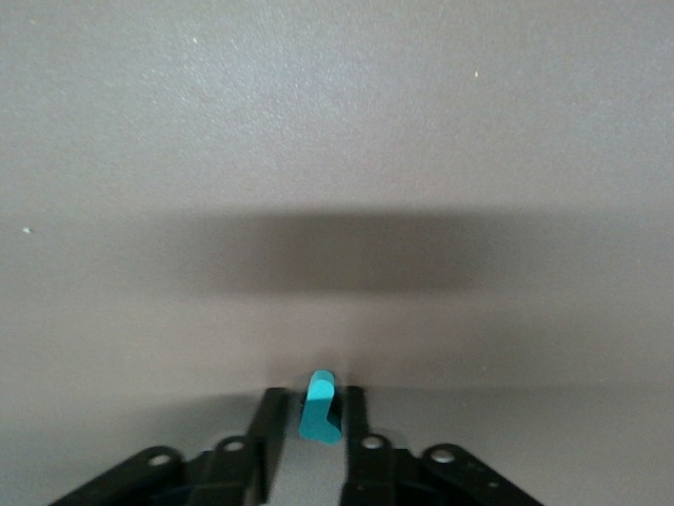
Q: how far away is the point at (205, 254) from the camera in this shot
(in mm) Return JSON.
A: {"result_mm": 143}
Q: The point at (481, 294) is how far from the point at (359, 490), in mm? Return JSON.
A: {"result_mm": 86}
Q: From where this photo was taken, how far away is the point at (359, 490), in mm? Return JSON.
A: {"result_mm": 90}
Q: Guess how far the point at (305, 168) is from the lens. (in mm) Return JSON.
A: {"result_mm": 138}
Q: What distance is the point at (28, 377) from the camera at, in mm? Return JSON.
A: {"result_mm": 151}
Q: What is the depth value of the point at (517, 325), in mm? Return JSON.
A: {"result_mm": 153}
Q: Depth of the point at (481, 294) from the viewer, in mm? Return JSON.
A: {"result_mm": 150}
